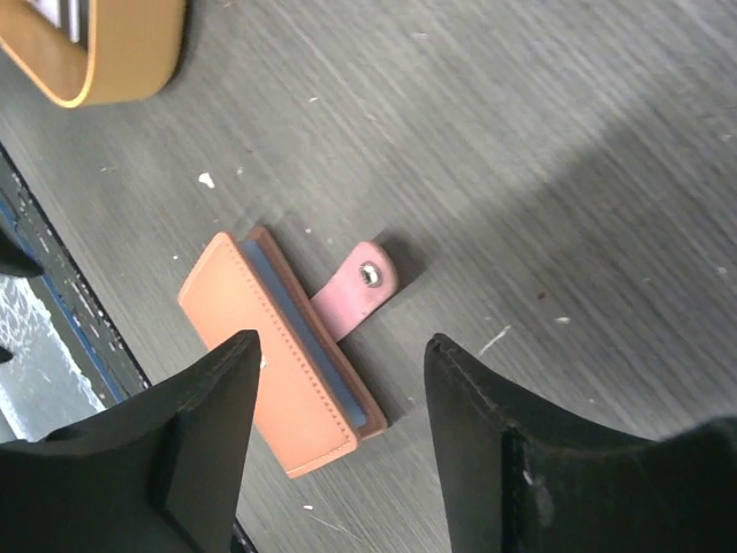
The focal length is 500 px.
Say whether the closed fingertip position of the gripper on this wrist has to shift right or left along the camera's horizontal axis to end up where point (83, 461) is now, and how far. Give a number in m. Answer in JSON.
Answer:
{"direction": "left", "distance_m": 0.021}

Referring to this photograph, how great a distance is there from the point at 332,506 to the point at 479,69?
221 millimetres

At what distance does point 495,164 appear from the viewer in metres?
0.146

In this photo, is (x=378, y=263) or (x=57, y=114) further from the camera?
(x=57, y=114)

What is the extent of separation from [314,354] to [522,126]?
120 millimetres

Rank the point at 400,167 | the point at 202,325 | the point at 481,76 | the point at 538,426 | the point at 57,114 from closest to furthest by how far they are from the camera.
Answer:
the point at 538,426
the point at 481,76
the point at 400,167
the point at 202,325
the point at 57,114

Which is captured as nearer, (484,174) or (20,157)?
(484,174)

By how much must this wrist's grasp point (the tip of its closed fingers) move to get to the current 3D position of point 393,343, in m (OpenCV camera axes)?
(0.019, 0.006, 0.046)

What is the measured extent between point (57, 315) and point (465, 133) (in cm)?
42.4

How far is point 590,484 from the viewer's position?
0.050m

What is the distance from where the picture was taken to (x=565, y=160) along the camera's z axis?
13.4cm

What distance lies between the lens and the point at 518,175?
143mm

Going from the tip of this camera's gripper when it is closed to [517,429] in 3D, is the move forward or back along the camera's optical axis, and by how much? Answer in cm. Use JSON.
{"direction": "back", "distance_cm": 7.2}

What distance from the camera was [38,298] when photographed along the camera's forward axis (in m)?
0.452

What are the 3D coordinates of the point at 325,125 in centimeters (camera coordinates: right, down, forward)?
(-1.6, -5.5, 18.1)

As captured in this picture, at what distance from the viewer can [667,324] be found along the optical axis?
0.432 ft

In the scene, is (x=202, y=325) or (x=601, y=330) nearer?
(x=601, y=330)

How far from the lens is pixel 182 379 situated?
10.2cm

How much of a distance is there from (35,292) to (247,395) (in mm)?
428

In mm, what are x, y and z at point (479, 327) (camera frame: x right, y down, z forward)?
(37, 17, 168)

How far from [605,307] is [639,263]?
0.016m

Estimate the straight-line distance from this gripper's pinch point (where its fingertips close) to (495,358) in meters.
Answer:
0.055

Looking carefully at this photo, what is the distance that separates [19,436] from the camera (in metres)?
0.745

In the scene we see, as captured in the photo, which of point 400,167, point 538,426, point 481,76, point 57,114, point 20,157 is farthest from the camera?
point 20,157

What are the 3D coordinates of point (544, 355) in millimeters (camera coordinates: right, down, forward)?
(54, 24, 156)

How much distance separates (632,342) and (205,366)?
113 mm

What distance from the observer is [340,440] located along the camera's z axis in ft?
0.643
